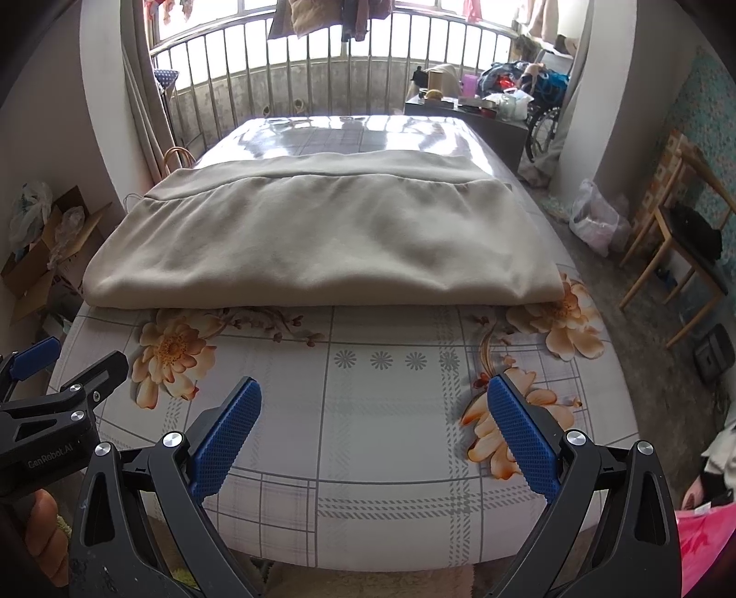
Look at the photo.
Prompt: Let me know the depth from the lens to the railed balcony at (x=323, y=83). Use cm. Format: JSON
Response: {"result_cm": 160.0}

